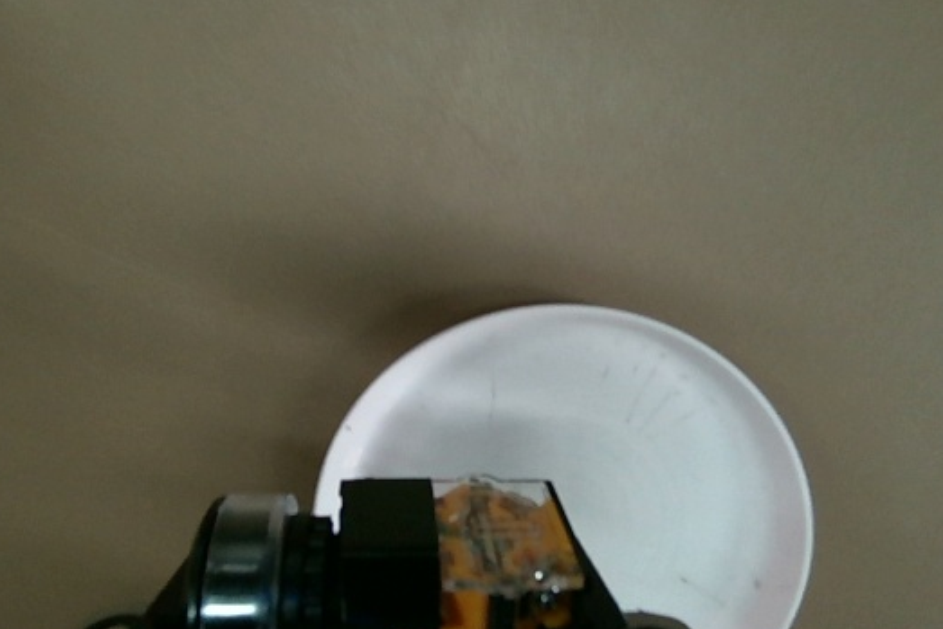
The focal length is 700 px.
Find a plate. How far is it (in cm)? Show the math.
Pixel: (659, 449)
Opposite edges: (380, 377), (814, 538)
Span in the image = √((814 − 380)² + (538 − 377)²) = 463 px
Physical span ≈ 16.8 cm
Depth = focal length × physical span / span in the image = 700 × 16.8 / 463 = 25.4 cm
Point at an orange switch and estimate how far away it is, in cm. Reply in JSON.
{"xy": [453, 588], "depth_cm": 11.5}
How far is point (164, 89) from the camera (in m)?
0.26
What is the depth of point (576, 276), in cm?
25.9
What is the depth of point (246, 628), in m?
0.11
